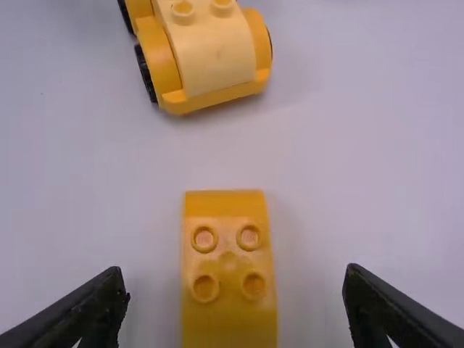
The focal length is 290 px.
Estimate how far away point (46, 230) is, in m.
0.117
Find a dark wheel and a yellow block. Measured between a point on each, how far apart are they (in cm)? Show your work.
Dark wheel: pixel (139, 54), depth ~ 12.0 cm
Yellow block: pixel (229, 299), depth ~ 8.9 cm
Gap in the image plane ~ 9.9 cm
Depth gap = 12.0 - 8.9 = 3.1 cm
Distance = sqrt(gap in the image plane**2 + depth gap**2) = sqrt(9.9**2 + 3.1**2) = 10.4 cm
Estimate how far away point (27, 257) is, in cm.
11.3
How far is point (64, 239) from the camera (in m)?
0.116
